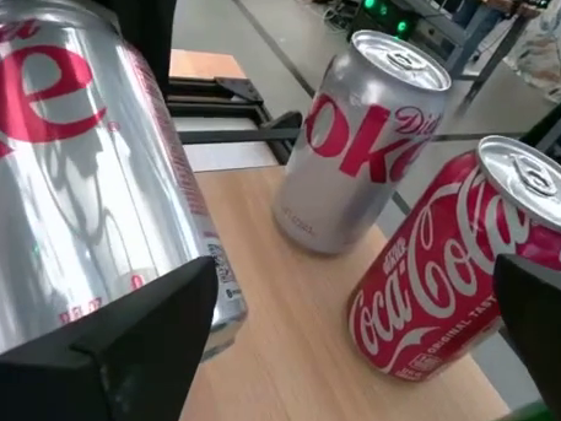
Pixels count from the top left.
1. quick q: the red cola at (467, 260) under 0.3 m from the cam? Yes or no?
Yes.
2. Depth of the spot at (381, 235) from the viewer?
Roughly 0.286 m.
3. Report the depth value at the spot at (375, 399).
Roughly 0.197 m.
4. What's the range from the camera to the spot at (46, 117)?
Roughly 0.115 m.
5. which of the spot at (494, 406) and the spot at (452, 182) does the camera see from farther away
The spot at (494, 406).
